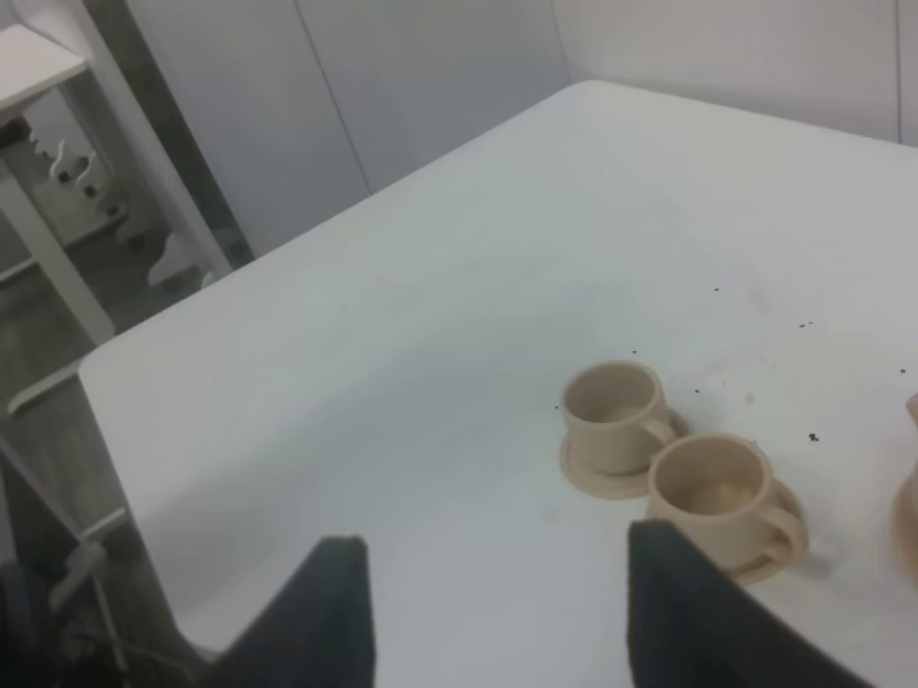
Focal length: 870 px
(1) Check whether the handle at [785, 552] sits less than 50 cm away from the jaw tips.
Solution: Yes.
